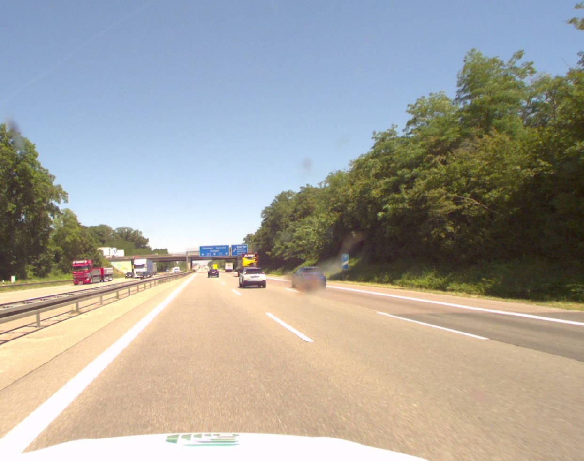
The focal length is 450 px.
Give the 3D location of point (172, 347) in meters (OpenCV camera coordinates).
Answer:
(-2.38, 2.28, 8.58)

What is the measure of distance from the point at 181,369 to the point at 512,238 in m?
26.3

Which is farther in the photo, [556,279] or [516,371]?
[556,279]

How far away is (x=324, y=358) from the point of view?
310 inches

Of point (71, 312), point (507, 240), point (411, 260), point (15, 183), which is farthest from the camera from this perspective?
point (15, 183)

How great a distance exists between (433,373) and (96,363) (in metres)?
5.16

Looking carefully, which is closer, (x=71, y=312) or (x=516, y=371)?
(x=516, y=371)

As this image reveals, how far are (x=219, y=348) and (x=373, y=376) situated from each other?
121 inches

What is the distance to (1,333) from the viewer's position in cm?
1026

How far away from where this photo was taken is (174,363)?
7054 mm

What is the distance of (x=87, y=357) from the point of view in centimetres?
748

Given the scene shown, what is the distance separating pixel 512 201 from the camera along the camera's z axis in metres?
28.5

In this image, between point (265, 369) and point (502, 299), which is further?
point (502, 299)

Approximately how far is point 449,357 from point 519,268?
21754 mm

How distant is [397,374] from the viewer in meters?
6.79

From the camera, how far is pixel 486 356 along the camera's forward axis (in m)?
8.45

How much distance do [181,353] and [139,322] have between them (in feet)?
16.8

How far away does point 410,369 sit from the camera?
7.06 meters

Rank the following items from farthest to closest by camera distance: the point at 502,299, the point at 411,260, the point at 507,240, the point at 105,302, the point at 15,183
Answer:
the point at 15,183, the point at 411,260, the point at 507,240, the point at 502,299, the point at 105,302

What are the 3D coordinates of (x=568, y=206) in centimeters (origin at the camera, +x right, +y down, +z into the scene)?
(1213, -96, 2404)

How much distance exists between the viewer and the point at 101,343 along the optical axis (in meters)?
8.93

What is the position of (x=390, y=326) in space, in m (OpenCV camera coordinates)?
(2.39, 2.47, 12.36)

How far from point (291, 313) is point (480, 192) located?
20.2m
